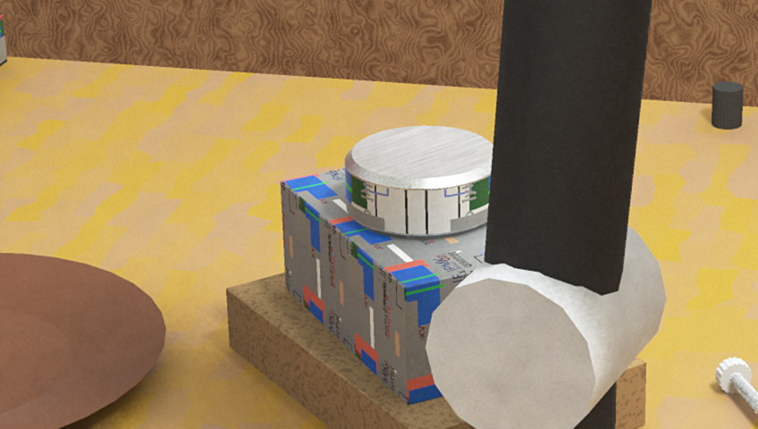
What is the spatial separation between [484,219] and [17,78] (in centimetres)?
67.2

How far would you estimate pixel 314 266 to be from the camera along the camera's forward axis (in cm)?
121.4

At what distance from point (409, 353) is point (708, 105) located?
0.580m

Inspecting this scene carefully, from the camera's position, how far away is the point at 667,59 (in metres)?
2.002

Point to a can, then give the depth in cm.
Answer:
(419, 181), 114.1 cm

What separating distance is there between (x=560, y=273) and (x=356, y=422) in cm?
25.5

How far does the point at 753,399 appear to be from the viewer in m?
1.182

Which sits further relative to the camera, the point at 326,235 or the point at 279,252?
the point at 279,252

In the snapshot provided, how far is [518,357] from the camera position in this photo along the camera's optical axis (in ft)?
3.095

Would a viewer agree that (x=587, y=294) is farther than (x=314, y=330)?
No

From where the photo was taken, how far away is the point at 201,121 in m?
1.628

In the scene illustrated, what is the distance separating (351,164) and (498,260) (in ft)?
0.757

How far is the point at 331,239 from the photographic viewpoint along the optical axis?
46.53 inches

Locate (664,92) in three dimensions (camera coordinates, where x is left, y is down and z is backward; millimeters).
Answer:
(-264, -113, -2015)

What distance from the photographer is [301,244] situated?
122.5 cm

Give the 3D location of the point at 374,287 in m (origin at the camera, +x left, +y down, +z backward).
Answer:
(0.003, 0.038, -1.139)

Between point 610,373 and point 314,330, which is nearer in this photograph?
point 610,373

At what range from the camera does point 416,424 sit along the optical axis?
1112 mm
